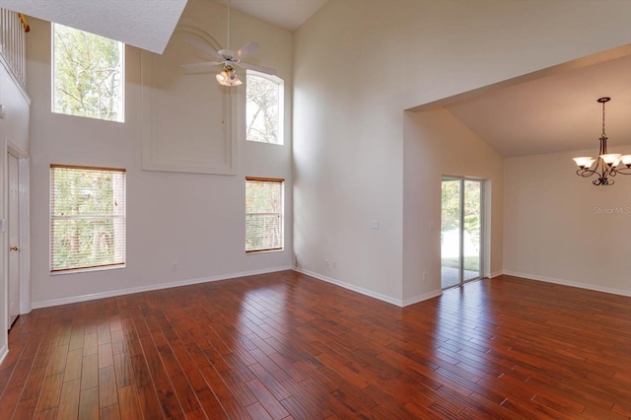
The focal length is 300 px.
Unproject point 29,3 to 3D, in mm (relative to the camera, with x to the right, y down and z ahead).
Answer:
(-1820, -1313, 1916)

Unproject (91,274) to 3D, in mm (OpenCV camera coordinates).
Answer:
(-3467, 998, 4660)

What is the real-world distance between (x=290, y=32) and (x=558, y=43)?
5440 mm

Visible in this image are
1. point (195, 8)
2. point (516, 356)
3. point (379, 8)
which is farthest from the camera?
point (195, 8)

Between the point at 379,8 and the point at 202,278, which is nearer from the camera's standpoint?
the point at 379,8

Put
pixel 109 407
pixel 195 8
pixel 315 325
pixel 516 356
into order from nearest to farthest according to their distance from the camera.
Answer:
pixel 109 407 → pixel 516 356 → pixel 315 325 → pixel 195 8

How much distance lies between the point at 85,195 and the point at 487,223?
7185 mm

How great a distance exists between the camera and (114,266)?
488 cm

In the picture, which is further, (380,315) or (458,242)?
(458,242)

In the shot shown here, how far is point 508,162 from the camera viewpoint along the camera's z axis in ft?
20.8

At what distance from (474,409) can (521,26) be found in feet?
11.6

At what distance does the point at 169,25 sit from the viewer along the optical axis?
219 centimetres

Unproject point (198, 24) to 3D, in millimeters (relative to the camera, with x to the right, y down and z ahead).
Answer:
(-2172, -3455, 5605)

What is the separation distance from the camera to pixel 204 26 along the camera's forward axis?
18.6 ft

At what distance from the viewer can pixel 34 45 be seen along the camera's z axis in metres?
4.22

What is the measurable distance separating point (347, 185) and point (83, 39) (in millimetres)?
4753

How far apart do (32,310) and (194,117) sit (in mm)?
3817

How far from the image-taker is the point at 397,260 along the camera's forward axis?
446 cm

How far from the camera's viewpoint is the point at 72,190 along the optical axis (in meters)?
4.60

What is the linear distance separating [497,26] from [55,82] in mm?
5947

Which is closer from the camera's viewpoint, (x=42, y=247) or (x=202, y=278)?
(x=42, y=247)

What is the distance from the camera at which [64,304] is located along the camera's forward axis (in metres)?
4.45

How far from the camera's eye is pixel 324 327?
12.0 ft
